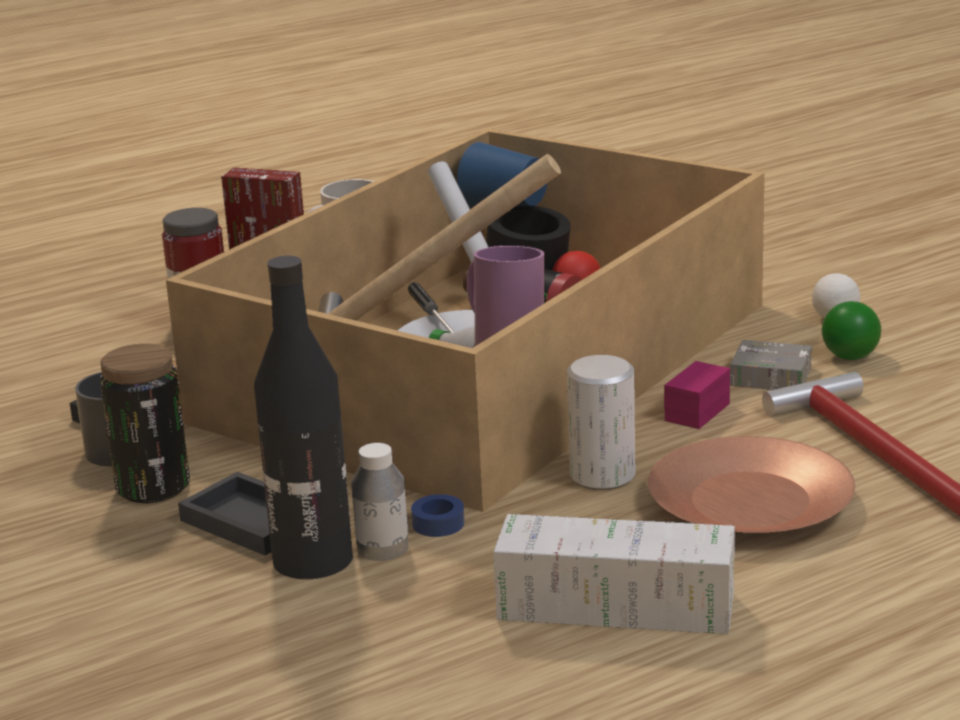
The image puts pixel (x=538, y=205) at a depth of 7.8ft.
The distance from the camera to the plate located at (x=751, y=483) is 6.0ft.
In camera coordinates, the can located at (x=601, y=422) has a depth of 6.0ft.
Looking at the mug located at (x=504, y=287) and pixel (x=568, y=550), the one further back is the mug located at (x=504, y=287).
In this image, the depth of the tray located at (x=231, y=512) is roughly 6.0ft.
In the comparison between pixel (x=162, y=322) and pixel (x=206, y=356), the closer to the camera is pixel (x=206, y=356).
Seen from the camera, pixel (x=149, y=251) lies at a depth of 8.3ft.
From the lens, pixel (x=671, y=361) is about 6.9ft away.
